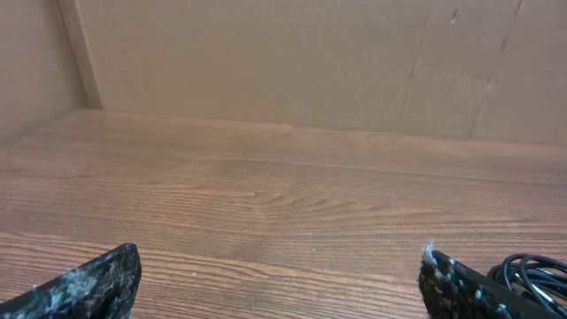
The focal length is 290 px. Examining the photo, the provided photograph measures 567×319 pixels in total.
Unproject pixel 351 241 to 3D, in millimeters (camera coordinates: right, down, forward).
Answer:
(77, 94, 334)

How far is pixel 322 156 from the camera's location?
50.8 centimetres

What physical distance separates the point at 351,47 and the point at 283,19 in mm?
137

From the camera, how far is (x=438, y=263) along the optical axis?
86mm

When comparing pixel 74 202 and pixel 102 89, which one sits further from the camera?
pixel 102 89

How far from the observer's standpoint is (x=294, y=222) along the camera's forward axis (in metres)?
0.360

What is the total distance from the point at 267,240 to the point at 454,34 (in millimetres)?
488

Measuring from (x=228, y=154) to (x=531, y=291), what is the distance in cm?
42.2

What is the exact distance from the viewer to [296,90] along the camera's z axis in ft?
1.951

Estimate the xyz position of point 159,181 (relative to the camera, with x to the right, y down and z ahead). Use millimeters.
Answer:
(-186, 31, 429)

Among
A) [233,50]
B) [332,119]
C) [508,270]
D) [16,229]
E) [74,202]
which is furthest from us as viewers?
[332,119]

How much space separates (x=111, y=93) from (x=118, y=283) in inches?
27.24

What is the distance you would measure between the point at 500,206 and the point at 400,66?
0.298 metres

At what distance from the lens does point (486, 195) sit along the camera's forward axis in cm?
42.1

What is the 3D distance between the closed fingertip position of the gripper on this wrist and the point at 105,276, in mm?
51

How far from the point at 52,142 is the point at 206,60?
325mm

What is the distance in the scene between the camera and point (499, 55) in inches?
20.39

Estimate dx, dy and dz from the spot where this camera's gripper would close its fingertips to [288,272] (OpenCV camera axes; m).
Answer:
(0.005, 0.081, 0.199)

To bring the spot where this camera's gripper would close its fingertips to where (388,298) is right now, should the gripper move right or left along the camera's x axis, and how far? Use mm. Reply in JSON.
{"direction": "right", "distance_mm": 100}

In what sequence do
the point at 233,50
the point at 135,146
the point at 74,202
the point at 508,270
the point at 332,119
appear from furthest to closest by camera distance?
the point at 332,119 > the point at 233,50 > the point at 135,146 > the point at 74,202 > the point at 508,270

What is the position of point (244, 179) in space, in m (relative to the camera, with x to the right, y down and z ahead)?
(-0.060, 0.029, 0.440)

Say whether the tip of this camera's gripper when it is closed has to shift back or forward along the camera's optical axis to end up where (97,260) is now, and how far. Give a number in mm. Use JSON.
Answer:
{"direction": "back", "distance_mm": 19}

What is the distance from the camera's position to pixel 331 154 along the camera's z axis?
1.692 feet

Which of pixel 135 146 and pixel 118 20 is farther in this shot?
pixel 118 20

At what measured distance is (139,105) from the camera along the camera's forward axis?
2.152 feet

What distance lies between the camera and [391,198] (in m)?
0.408

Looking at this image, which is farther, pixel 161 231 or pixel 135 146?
pixel 135 146
